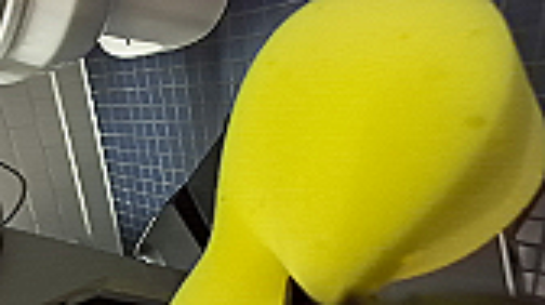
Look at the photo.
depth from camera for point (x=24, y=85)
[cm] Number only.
89.2
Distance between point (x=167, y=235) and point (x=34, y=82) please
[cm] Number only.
76.8
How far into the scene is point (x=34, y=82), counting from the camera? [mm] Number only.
916
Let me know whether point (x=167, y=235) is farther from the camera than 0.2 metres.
yes
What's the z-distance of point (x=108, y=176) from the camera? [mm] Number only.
1151
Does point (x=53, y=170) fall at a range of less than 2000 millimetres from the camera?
yes
